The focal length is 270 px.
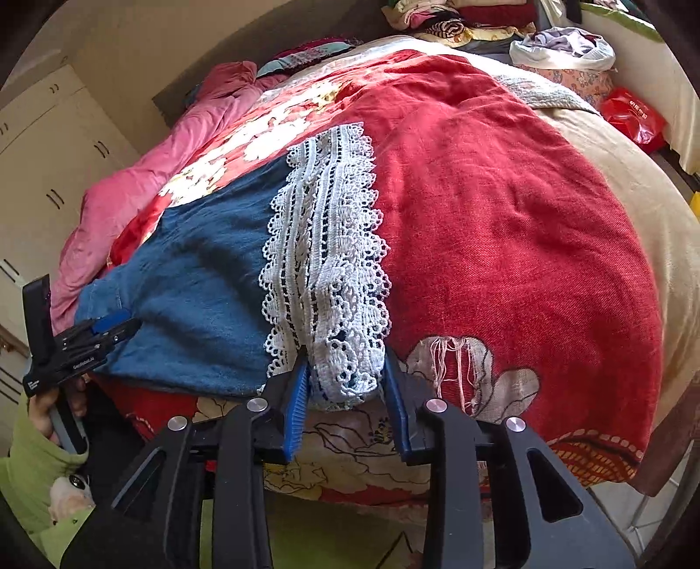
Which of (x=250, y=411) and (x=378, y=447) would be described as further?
(x=378, y=447)

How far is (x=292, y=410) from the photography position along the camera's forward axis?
77 millimetres

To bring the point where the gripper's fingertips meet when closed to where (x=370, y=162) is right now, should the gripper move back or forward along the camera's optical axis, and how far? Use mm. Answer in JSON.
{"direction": "forward", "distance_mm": 44}

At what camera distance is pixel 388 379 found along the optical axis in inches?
3.63

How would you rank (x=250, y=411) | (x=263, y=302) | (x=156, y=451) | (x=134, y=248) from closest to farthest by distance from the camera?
(x=156, y=451), (x=250, y=411), (x=263, y=302), (x=134, y=248)

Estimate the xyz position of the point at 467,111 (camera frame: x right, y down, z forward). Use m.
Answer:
(0.103, -0.152, 0.179)

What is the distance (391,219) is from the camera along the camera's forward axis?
14.7 cm

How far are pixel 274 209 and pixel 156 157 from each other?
0.799m

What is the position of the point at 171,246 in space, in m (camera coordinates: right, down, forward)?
(-0.193, -0.045, 0.246)

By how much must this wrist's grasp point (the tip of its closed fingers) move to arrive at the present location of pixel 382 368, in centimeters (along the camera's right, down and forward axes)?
(1.2, -0.5, -2.9)

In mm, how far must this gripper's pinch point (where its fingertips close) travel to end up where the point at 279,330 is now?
39

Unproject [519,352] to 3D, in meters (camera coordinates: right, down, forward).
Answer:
(0.069, 0.026, 0.090)

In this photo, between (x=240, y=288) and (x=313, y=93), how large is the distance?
505 mm

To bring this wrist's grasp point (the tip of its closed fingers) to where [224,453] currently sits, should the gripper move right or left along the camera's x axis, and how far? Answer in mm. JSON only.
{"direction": "left", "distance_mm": 33}

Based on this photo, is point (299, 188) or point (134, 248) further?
point (134, 248)

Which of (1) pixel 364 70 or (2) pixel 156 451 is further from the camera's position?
(1) pixel 364 70

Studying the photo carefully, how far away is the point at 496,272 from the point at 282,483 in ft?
0.630

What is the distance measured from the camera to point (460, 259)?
0.390ft

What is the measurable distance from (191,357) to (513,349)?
0.625 ft

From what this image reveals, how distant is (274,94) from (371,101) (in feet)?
2.946

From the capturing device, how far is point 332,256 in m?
0.124

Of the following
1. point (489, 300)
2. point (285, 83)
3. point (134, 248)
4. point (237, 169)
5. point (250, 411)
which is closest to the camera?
point (250, 411)

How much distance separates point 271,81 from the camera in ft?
4.001

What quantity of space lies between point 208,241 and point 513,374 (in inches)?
9.14

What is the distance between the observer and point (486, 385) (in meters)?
0.091

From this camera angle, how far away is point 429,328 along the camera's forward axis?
0.111 m

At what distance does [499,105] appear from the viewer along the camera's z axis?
164 mm
